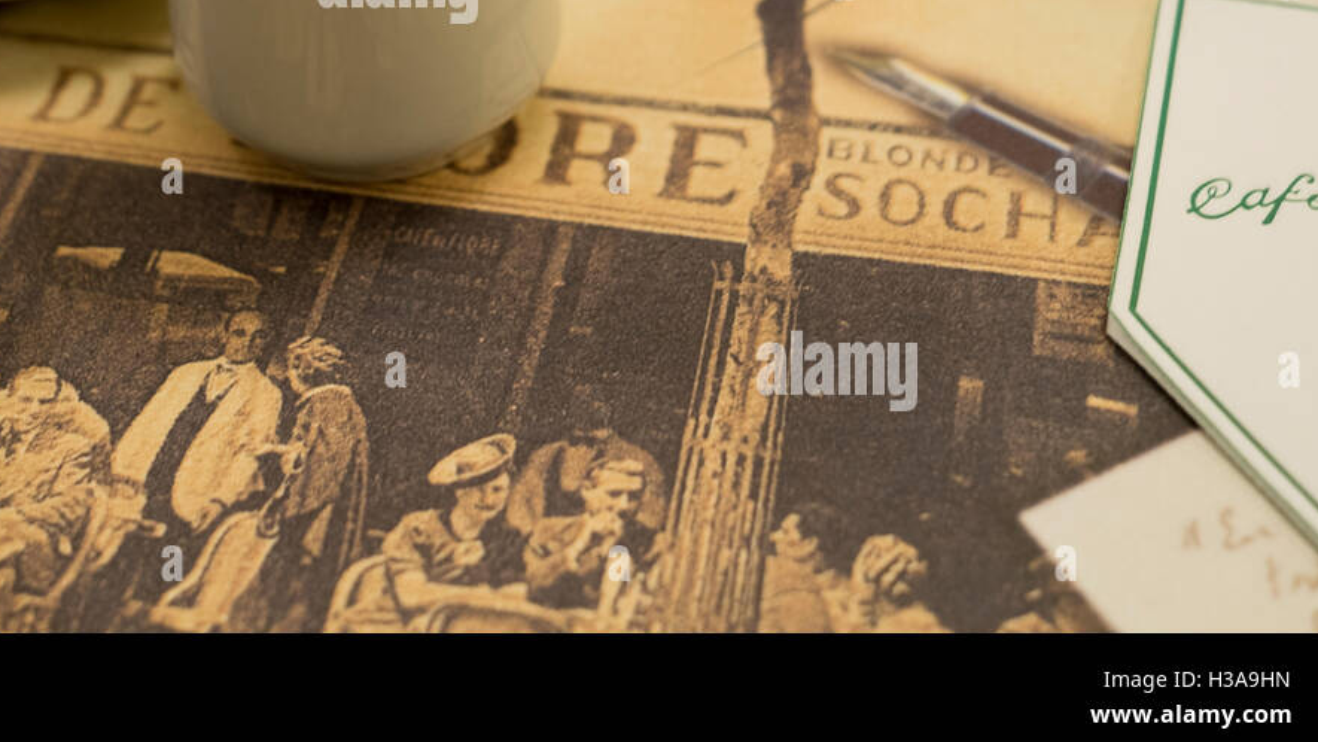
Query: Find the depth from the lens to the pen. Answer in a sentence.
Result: From the viewpoint of this photo, the pen is 39.8 cm away.
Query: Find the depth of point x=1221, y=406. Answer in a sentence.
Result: From the viewpoint of this photo, point x=1221, y=406 is 35.4 cm away.
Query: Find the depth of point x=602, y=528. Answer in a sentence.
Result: From the viewpoint of this photo, point x=602, y=528 is 35.0 cm away.
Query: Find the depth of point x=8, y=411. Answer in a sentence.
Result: From the viewpoint of this photo, point x=8, y=411 is 37.0 cm away.
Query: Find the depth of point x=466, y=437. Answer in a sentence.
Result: From the viewpoint of this photo, point x=466, y=437 is 36.1 cm away.
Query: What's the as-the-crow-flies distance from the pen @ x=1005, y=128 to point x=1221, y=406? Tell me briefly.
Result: Between the pen @ x=1005, y=128 and point x=1221, y=406, the distance is 5.9 cm.
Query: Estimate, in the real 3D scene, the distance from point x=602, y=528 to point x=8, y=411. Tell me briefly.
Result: Point x=602, y=528 and point x=8, y=411 sit about 8.2 cm from each other.
